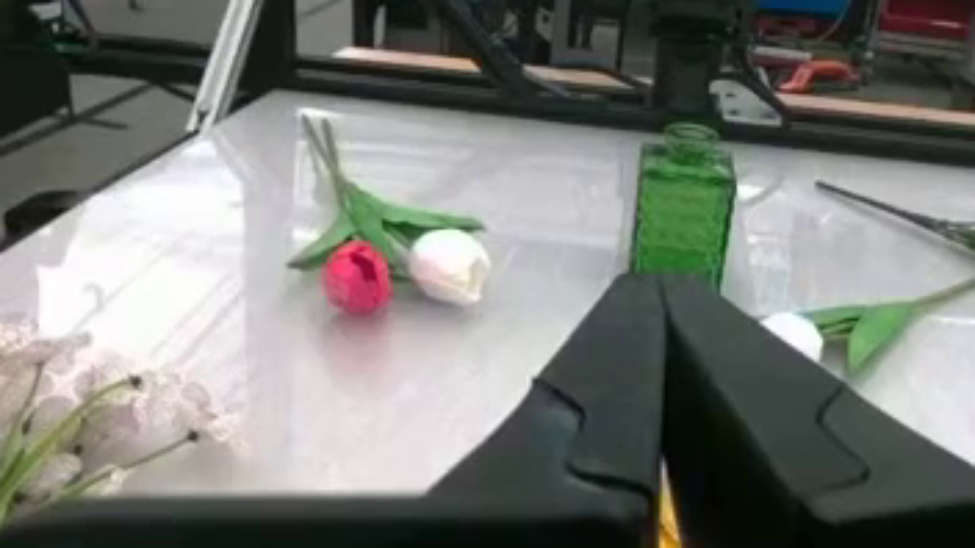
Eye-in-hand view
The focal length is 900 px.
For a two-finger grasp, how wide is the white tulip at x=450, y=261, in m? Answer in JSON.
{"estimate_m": 0.042}
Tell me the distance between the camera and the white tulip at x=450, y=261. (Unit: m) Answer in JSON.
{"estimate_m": 0.446}
